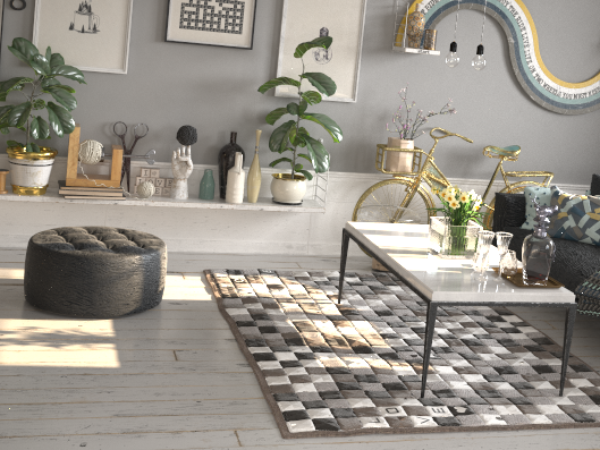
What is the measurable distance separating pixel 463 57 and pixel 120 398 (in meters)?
3.83

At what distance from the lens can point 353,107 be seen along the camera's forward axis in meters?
6.98

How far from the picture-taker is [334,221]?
713cm

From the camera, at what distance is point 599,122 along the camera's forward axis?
7442mm

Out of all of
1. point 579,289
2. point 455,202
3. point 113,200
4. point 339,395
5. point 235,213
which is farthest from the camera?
point 235,213

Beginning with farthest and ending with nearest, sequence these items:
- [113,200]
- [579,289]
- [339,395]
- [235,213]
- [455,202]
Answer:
[235,213] → [113,200] → [579,289] → [455,202] → [339,395]

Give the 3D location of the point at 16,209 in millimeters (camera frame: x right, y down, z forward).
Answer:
(-1792, -113, 6632)

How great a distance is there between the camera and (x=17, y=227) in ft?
21.8

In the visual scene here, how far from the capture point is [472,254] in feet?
16.7

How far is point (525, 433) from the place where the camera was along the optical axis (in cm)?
429

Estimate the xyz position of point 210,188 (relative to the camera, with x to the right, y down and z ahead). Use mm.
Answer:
(-582, -242, 6681)

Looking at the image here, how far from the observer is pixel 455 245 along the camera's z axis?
16.6ft

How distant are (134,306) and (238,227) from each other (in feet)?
5.52

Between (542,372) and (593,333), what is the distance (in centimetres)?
91

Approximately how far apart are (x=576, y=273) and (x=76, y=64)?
11.1 feet

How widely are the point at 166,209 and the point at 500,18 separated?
271cm

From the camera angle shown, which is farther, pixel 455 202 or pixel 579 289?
pixel 579 289

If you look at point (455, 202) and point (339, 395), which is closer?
point (339, 395)

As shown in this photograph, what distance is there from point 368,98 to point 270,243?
1214mm

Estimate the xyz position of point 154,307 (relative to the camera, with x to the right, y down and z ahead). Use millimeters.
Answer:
(-777, 439, 5625)

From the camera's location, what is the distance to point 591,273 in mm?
5631

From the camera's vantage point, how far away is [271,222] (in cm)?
703

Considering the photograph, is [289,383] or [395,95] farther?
[395,95]
